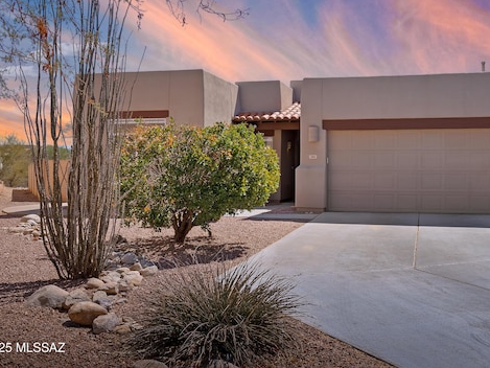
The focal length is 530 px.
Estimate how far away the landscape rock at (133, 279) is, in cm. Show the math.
Opposite edges: (122, 278), (143, 278)
True size ≈ 24.7 cm
Size in pixels = 143 − 122 = 21 px
Depth = focal length × true size ÷ size in pixels = 530 × 24.7 ÷ 21 = 623.4 cm
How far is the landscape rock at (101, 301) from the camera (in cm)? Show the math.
Opposite edges: (92, 294), (112, 306)
True size ≈ 22.4 cm
Size in pixels = √((112 − 92)² + (306 − 294)²) = 23 px
Depth = focal length × true size ÷ size in pixels = 530 × 22.4 ÷ 23 = 516.2 cm
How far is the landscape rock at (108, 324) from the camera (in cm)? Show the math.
Opposite edges: (91, 327), (121, 318)
True size ≈ 27.1 cm
Size in pixels = √((121 − 91)² + (327 − 318)²) = 31 px
Depth = focal length × true size ÷ size in pixels = 530 × 27.1 ÷ 31 = 463.3 cm
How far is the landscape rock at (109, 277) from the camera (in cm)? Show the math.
Opposite edges: (100, 276), (121, 277)
True size ≈ 24.5 cm
Size in pixels = √((121 − 100)² + (277 − 276)²) = 21 px
Depth = focal length × true size ÷ size in pixels = 530 × 24.5 ÷ 21 = 618.3 cm
